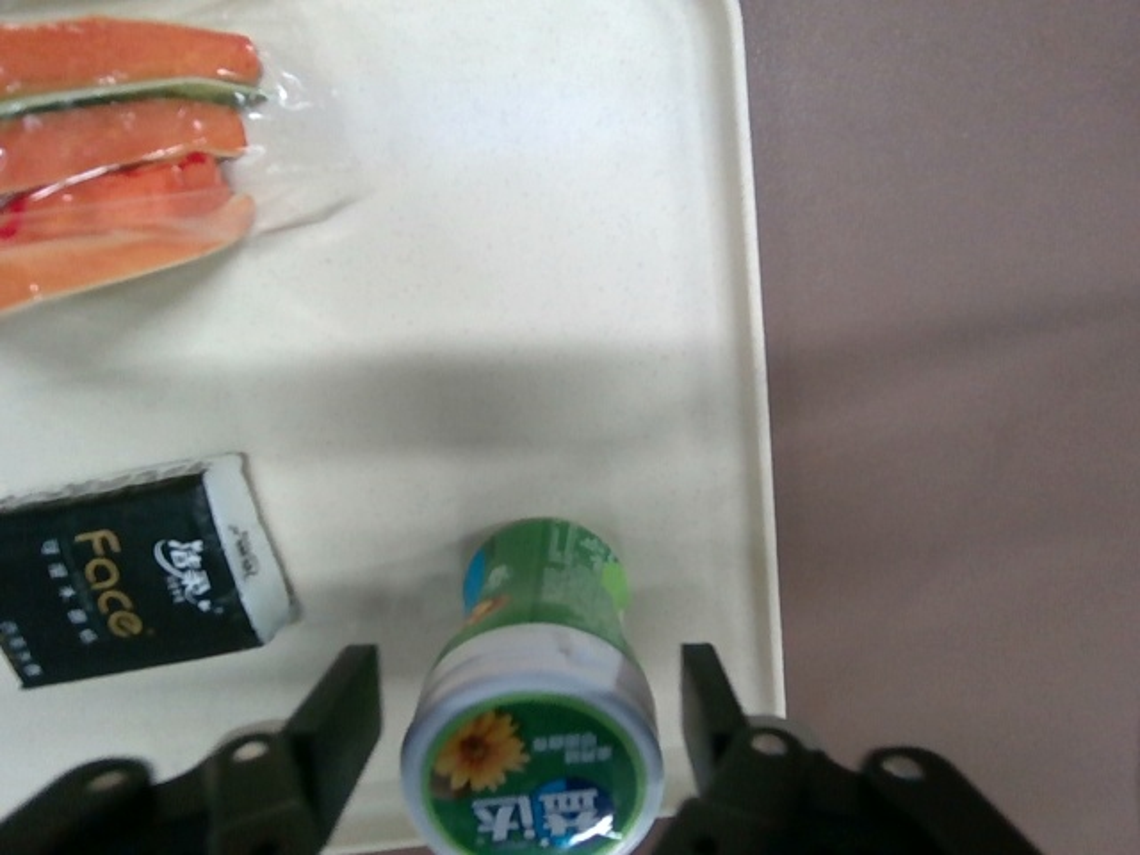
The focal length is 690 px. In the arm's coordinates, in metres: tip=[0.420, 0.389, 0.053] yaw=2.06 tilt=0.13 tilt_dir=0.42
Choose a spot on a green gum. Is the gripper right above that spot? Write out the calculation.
Green gum: pixel (537, 715)
Where the gripper would land: (534, 664)
Offset right in the image ≈ 0.002 m
Offset up in the image ≈ 0.004 m
Image right, in the arm's axes = (cos(yaw), sin(yaw)) = (cos(2.06), sin(2.06)) = (-0.470, 0.883)
Image up, in the arm's axes = (-sin(yaw), cos(yaw)) = (-0.883, -0.470)
Move = offset right * image right + offset up * image up = 0.002 * (-0.470, 0.883) + 0.004 * (-0.883, -0.470) = (-0.004, 0.000) m
Goal = tip + move = (0.420, 0.389) + (-0.004, 0.000) = (0.416, 0.389) m
Length of the move = sqrt((-0.004)^2 + 0.000^2) = 0.004 m
Lined up (within 0.02 m)? 0.004 < 0.02, so yes
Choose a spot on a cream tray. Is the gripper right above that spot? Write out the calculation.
Cream tray: pixel (537, 285)
Where the gripper would land: (534, 664)
Offset right in the image ≈ -0.001 m
Offset up in the image ≈ 0.081 m
Image right, in the arm's axes = (cos(yaw), sin(yaw)) = (cos(2.06), sin(2.06)) = (-0.470, 0.883)
Image up, in the arm's axes = (-sin(yaw), cos(yaw)) = (-0.883, -0.470)
Move = offset right * image right + offset up * image up = -0.001 * (-0.470, 0.883) + 0.081 * (-0.883, -0.470) = (-0.071, -0.039) m
Goal = tip + move = (0.420, 0.389) + (-0.071, -0.039) = (0.349, 0.350) m
Length of the move = sqrt((-0.071)^2 + (-0.039)^2) = 0.081 m
Lined up (within 0.02 m)? 0.081 >= 0.02, so no
